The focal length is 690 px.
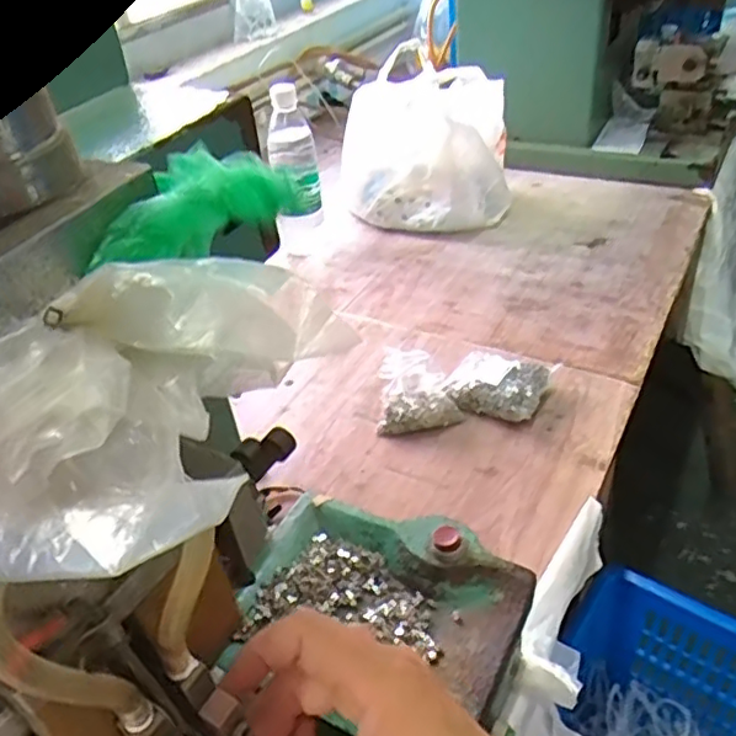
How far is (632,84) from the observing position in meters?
1.07

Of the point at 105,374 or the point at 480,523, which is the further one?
the point at 480,523

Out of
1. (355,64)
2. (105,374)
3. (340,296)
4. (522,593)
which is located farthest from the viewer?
(355,64)

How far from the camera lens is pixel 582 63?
96.1 cm

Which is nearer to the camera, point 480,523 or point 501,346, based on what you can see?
point 480,523

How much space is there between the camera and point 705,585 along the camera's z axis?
140.5 cm

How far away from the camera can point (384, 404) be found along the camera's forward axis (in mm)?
696

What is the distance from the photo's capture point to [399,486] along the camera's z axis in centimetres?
64.3

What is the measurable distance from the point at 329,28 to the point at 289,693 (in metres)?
1.64

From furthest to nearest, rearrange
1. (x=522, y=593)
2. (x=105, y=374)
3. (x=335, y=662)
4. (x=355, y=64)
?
1. (x=355, y=64)
2. (x=522, y=593)
3. (x=335, y=662)
4. (x=105, y=374)

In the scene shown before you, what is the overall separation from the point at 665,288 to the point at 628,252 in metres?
0.09

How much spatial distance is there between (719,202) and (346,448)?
2.267 feet

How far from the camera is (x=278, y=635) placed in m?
0.26

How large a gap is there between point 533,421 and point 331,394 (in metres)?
0.23

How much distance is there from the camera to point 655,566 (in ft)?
4.78

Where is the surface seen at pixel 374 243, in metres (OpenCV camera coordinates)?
(0.010, -0.180, 1.001)

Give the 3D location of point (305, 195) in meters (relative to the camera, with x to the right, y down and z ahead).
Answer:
(-0.084, -0.234, 0.936)

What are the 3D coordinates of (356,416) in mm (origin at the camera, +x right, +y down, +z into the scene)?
(-12, 50, 717)

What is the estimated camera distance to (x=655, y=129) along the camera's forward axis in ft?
3.48

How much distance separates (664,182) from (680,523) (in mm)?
786

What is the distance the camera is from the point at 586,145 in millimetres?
1093

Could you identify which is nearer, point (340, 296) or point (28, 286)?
point (28, 286)

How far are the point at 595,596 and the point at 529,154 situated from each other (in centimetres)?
73.8
